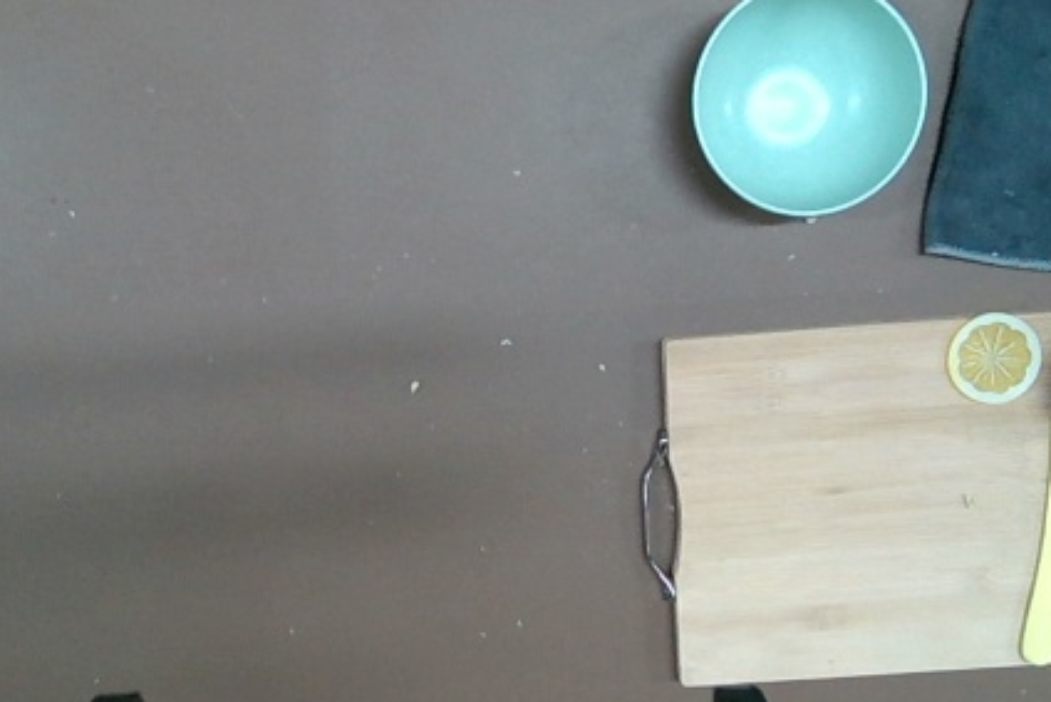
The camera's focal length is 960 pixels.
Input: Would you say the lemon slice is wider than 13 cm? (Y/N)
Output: N
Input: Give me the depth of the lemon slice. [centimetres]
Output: Approx. 60.2 cm
